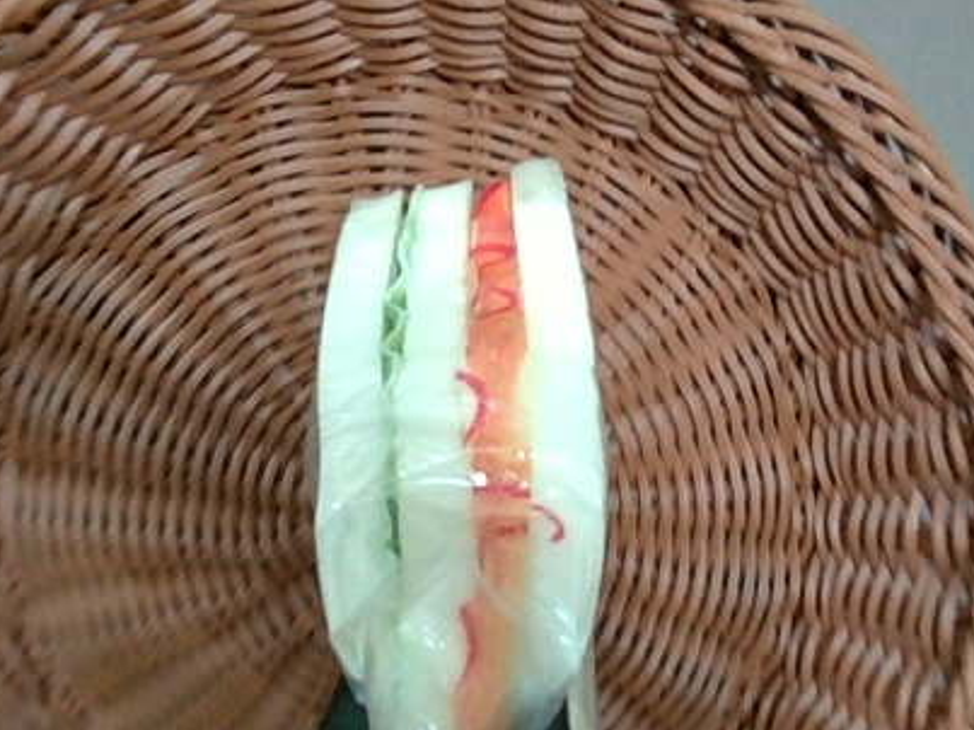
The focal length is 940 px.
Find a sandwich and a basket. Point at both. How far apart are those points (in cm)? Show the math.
Sandwich: at (460, 506), depth ≈ 14.3 cm
Basket: at (66, 455), depth ≈ 24.3 cm
Offset across the image ≈ 11.0 cm
Depth offset = 24.3 - 14.3 = 10.0 cm
Straight-line distance = sqrt(offset across the image^2 + depth offset^2) = sqrt(11.0^2 + 10.0^2) = 14.9 cm
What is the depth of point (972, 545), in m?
0.211
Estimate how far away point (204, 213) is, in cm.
23.9
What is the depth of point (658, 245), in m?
0.242
